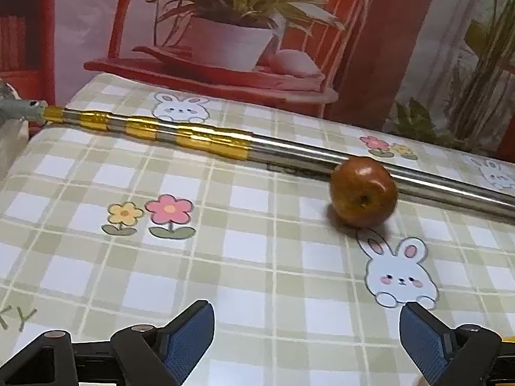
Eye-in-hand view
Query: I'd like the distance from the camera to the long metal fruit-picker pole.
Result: 438 mm
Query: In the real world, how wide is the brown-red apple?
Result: 65 mm
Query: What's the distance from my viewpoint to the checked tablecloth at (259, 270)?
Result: 323 mm
